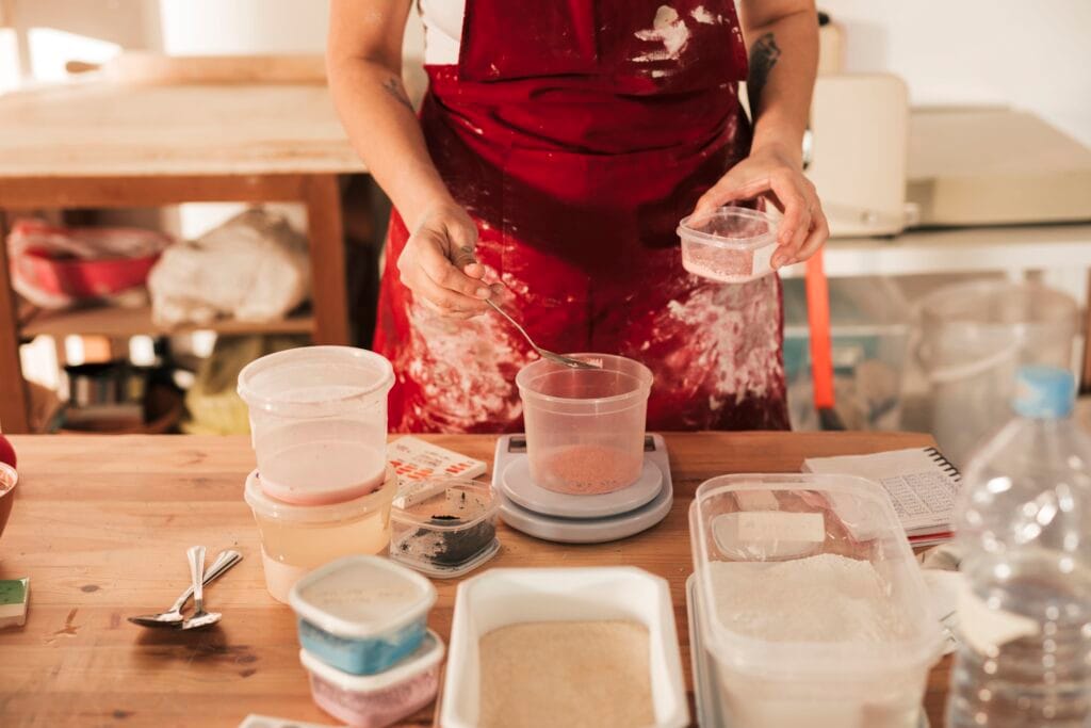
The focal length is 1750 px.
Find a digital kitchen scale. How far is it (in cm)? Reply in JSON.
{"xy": [582, 508], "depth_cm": 155.6}
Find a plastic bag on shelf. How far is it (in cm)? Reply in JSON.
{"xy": [232, 274], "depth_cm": 271.5}
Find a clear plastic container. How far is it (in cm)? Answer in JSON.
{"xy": [319, 421], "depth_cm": 144.6}
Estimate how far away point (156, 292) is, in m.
2.738
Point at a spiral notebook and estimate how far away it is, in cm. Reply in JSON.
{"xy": [907, 487], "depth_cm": 161.1}
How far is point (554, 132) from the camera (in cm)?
183.8
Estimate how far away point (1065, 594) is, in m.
1.256
